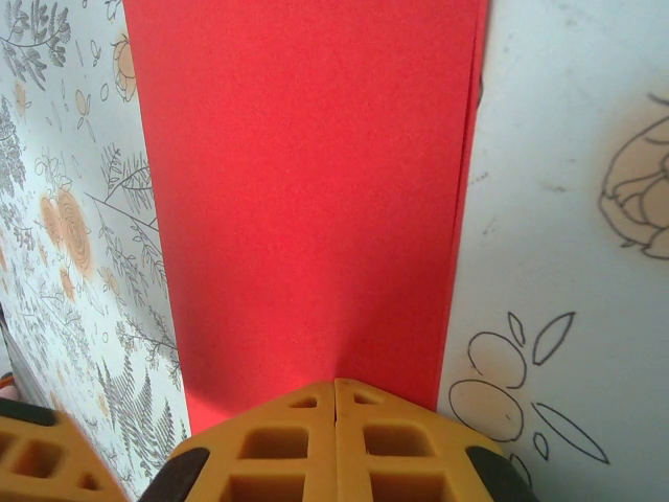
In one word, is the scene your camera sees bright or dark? Bright
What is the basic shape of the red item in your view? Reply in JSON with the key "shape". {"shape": "rectangle"}
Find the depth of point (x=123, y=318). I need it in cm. 18.7cm
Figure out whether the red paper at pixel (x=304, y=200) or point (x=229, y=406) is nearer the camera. the red paper at pixel (x=304, y=200)
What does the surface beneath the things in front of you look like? It is a white surface printed with dark line drawings of plants and patches of pale orange.
